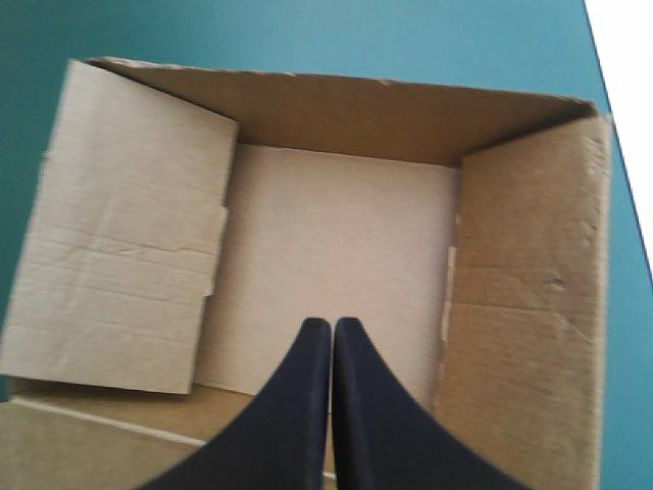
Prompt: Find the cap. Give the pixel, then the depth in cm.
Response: This photo doesn't show any cap.

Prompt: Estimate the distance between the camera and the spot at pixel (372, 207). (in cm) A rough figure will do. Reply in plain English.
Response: About 36 centimetres.

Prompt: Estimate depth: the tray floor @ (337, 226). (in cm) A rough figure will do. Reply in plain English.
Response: The tray floor @ (337, 226) sits about 36 centimetres away.

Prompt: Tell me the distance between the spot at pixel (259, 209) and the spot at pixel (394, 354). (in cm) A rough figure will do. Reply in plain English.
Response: About 14 centimetres, straight-line.

